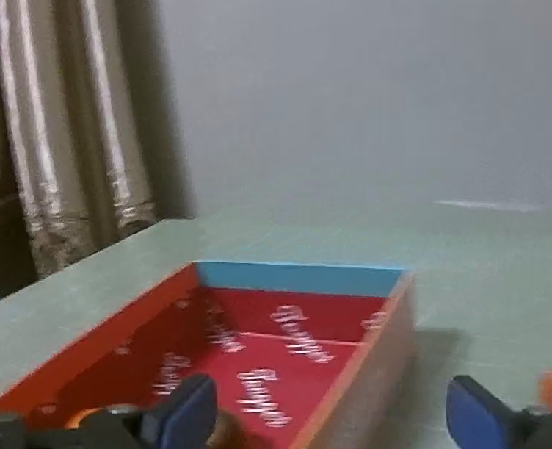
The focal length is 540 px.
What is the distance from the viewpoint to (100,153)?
825 mm

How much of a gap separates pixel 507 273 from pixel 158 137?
1.954 feet

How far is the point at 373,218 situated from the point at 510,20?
28.7cm

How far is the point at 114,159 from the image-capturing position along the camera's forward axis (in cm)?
80.3

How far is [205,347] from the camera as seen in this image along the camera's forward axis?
396 millimetres

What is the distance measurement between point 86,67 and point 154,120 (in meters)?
0.141

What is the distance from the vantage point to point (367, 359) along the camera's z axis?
0.829 feet

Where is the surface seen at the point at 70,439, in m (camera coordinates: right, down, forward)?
(-0.038, 0.038, 0.088)

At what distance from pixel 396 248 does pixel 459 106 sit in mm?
169

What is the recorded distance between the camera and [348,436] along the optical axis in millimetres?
231

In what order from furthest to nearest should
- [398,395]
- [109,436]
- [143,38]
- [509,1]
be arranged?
1. [143,38]
2. [509,1]
3. [398,395]
4. [109,436]

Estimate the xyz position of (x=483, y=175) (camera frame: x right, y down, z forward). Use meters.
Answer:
(0.222, -0.055, 0.558)

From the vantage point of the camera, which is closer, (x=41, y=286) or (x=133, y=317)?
(x=133, y=317)

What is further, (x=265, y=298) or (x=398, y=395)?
(x=265, y=298)

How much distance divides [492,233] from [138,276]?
14.96 inches

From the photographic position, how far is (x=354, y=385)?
23.6 cm

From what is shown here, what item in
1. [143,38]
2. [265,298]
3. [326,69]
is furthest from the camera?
[143,38]

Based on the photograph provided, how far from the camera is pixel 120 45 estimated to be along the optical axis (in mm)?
774

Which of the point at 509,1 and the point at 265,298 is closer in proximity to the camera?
the point at 265,298

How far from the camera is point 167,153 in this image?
33.56 inches

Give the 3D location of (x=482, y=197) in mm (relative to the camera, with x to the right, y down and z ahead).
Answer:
(224, -31, 564)

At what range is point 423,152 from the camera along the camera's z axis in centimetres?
59.5

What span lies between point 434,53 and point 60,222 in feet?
1.897
